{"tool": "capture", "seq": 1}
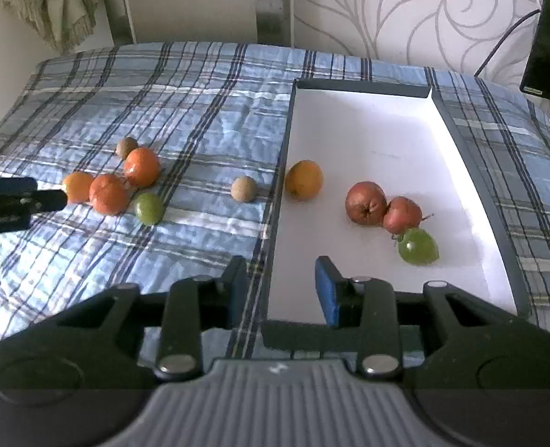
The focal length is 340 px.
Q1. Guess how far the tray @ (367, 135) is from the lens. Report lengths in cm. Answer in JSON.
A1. {"result_cm": 36.5}

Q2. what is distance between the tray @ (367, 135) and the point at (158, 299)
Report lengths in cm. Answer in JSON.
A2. {"result_cm": 32.9}

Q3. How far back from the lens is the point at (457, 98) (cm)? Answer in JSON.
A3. {"result_cm": 41.9}

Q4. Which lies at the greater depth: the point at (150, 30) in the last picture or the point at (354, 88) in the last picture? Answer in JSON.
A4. {"result": "point at (150, 30) in the last picture"}

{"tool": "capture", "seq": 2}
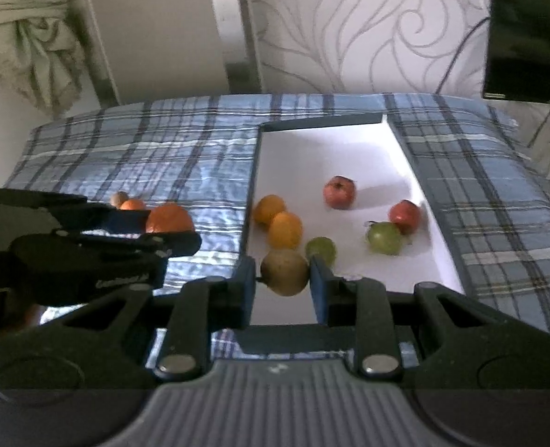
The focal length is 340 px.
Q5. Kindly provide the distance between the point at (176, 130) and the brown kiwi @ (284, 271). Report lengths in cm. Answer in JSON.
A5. {"result_cm": 47.5}

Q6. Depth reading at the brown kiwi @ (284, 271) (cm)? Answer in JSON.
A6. {"result_cm": 13.7}

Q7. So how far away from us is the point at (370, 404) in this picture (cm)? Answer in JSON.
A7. {"result_cm": 5.0}

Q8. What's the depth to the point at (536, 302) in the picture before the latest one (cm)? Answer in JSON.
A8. {"result_cm": 21.9}

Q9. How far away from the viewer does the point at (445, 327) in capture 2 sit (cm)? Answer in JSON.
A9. {"result_cm": 6.7}

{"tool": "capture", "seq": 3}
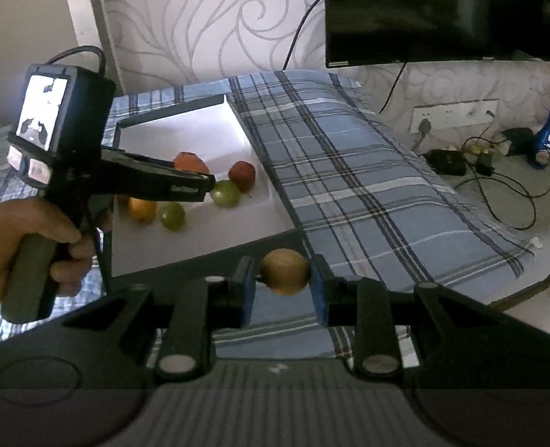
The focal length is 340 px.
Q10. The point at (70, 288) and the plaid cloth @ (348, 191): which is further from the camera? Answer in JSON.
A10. {"result": "plaid cloth @ (348, 191)"}

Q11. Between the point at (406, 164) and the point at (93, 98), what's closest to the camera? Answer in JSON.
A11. {"result": "point at (93, 98)"}

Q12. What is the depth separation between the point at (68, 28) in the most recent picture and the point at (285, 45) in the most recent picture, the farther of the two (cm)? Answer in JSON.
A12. {"result_cm": 17.8}

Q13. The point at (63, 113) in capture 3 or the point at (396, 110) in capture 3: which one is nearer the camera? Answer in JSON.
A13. {"result": "point at (63, 113) in capture 3"}

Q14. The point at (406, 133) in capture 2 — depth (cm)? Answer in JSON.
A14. {"result_cm": 45.9}

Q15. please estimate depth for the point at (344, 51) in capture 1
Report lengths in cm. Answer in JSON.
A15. {"result_cm": 61.1}

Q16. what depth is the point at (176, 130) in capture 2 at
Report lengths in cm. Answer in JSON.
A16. {"result_cm": 54.7}

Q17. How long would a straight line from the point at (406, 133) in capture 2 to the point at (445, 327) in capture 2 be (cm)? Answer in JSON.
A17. {"result_cm": 44.5}

